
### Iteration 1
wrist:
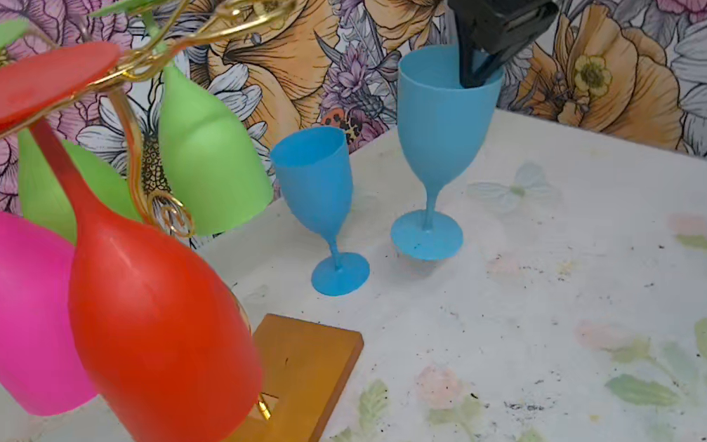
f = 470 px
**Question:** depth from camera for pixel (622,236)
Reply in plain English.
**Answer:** Roughly 547 mm.


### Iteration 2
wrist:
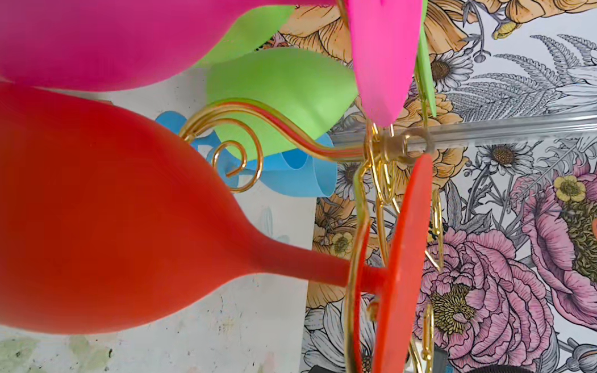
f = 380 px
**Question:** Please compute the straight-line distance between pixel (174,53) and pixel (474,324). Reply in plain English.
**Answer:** 768 mm or so.


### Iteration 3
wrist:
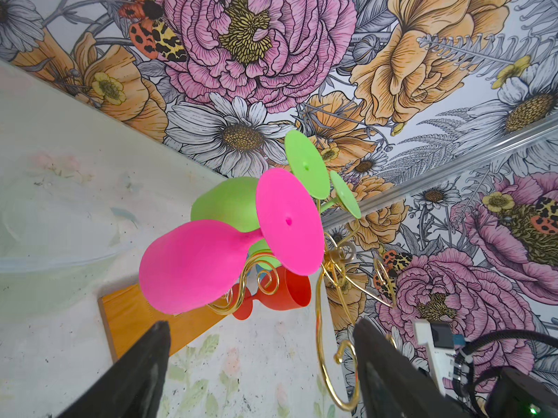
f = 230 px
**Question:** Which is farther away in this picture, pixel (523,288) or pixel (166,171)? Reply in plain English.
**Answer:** Pixel (523,288) lies farther out.

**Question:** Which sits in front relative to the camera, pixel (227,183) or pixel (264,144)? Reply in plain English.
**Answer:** Pixel (227,183) sits closer.

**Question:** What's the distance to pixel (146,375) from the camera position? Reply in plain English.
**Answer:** It's 73 mm away.


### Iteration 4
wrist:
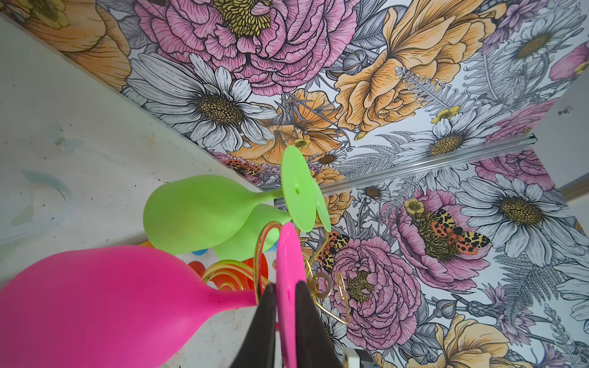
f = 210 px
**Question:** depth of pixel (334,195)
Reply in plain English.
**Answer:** Maybe 920 mm.

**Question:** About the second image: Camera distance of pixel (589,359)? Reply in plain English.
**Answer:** Somewhere near 610 mm.

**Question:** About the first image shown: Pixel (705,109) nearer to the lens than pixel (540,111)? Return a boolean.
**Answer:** true

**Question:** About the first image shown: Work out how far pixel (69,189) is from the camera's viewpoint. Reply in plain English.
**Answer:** The camera is 186 mm from pixel (69,189).

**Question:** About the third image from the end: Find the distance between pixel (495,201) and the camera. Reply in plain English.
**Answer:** Around 776 mm.

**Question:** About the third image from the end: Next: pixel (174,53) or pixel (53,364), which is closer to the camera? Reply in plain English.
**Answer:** That would be pixel (174,53).

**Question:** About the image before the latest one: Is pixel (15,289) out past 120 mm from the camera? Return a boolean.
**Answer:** true

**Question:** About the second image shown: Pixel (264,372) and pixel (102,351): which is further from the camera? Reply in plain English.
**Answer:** Looks like pixel (264,372).

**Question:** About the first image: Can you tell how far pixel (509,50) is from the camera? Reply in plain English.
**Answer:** Pixel (509,50) sits about 379 mm away.

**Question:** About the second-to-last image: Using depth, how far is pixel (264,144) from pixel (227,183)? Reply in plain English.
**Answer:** That's roughly 355 mm.

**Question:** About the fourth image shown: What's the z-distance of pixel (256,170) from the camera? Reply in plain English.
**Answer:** It's roughly 757 mm from the lens.

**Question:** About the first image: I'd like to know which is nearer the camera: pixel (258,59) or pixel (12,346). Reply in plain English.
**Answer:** Pixel (12,346) is in front.

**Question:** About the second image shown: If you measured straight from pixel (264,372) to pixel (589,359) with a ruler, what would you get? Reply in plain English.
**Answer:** Around 585 mm, point to point.

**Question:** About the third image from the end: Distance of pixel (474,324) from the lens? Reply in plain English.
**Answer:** Depth: 721 mm.

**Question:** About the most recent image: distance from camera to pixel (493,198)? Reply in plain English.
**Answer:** Approximately 691 mm.

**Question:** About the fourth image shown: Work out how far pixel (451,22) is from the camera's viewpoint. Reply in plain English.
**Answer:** 370 mm.

